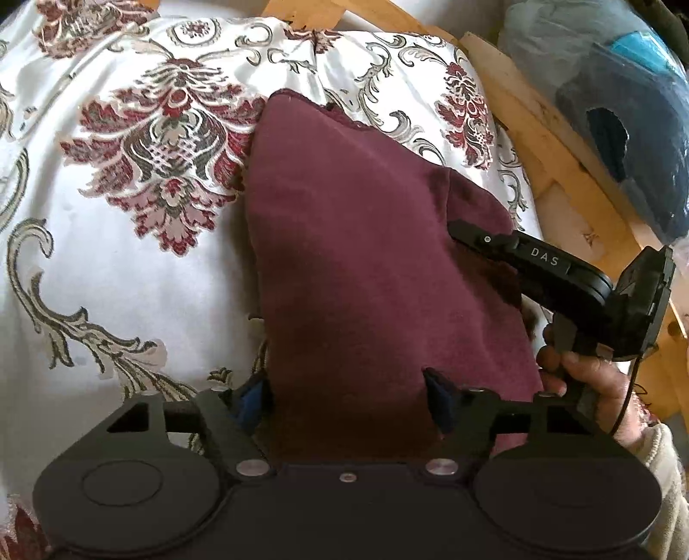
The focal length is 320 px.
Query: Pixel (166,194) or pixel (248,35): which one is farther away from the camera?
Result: pixel (248,35)
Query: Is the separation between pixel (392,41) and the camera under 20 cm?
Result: no
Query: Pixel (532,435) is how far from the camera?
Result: Close to 6.8 cm.
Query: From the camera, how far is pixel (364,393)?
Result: It's roughly 13.6 cm from the lens.
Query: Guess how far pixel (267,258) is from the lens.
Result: 15.9 cm.
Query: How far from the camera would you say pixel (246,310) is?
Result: The depth is 17.1 cm.
